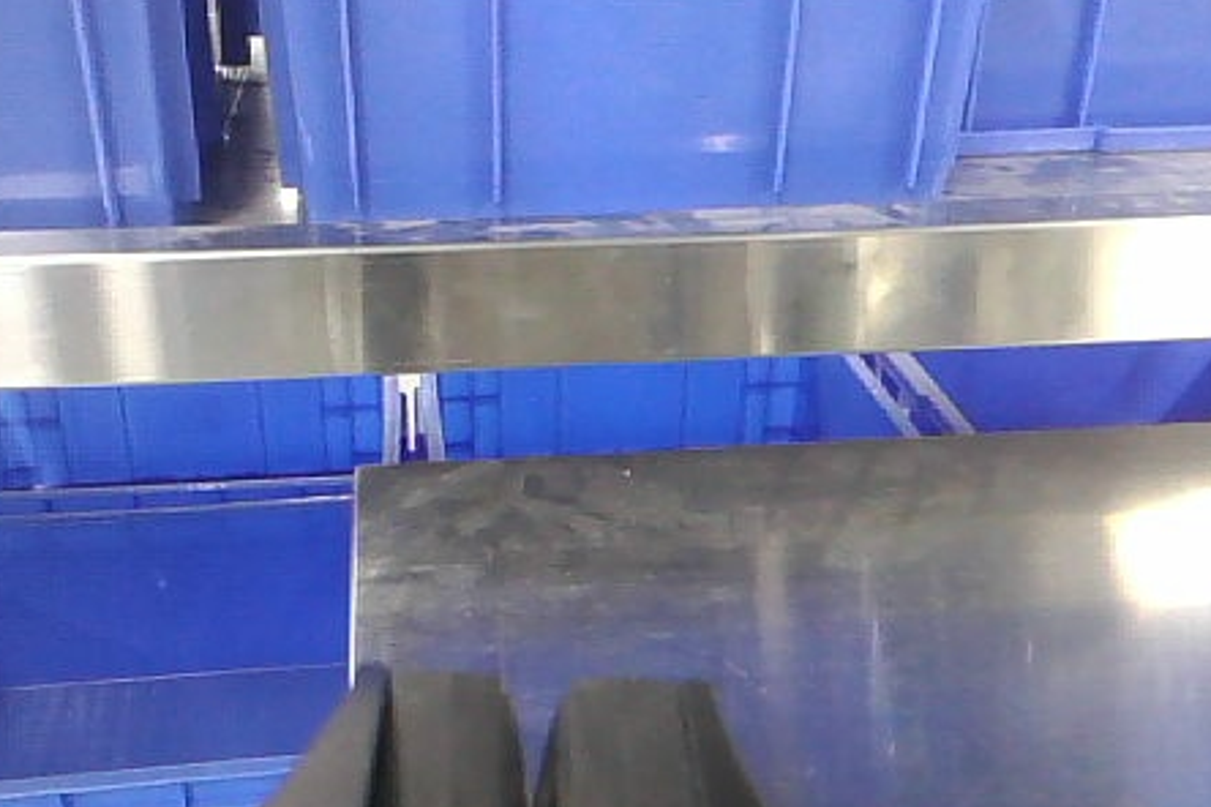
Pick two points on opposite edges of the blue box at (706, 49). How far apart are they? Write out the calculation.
Actual size ≈ 31.9 cm
Opposite edges: (268, 49), (972, 49)
Size in pixels = 972 − 268 = 704 px
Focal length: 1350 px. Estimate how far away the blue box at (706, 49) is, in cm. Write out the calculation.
Depth = focal length × actual size / size in pixels = 1350 × 31.9 / 704 = 61.2 cm
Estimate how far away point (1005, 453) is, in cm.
61.6
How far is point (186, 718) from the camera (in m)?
1.126
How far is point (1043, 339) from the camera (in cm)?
61.7
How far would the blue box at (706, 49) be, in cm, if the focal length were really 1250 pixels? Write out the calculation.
Depth = focal length × actual size / size in pixels = 1250 × 31.9 / 704 = 56.6 cm
